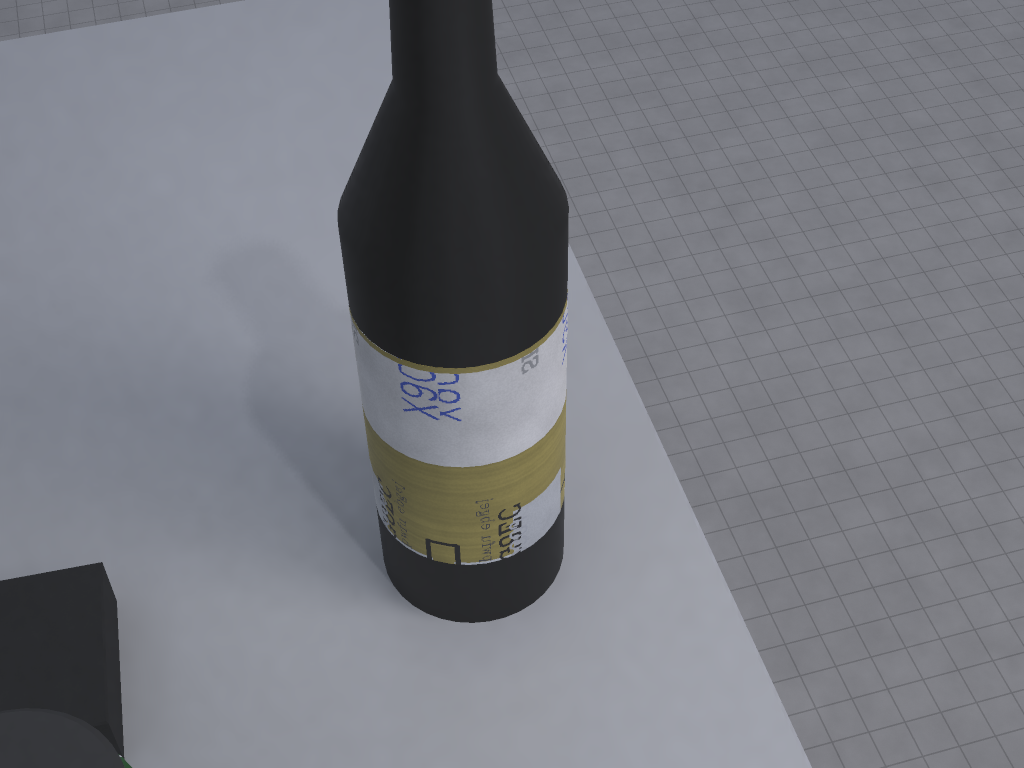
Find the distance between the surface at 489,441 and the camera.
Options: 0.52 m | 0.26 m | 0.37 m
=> 0.52 m
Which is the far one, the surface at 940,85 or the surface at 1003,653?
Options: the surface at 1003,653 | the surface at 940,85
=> the surface at 940,85
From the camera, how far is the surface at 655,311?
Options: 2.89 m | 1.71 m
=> 1.71 m
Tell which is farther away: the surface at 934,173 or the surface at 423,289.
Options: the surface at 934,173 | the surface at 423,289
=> the surface at 934,173
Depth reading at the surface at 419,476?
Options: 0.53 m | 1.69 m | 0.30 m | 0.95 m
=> 0.53 m
